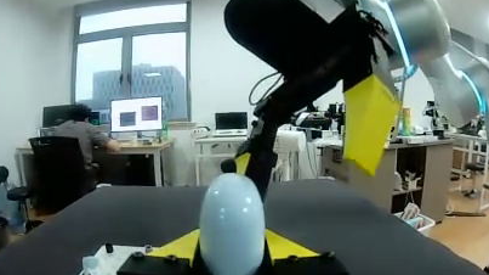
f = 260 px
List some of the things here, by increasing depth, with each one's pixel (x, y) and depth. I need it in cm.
- black office chair: [62, 178], 152.5 cm
- computer monitor: [52, 117], 227.8 cm
- computer monitor: [226, 121], 228.4 cm
- computer monitor: [145, 113], 229.1 cm

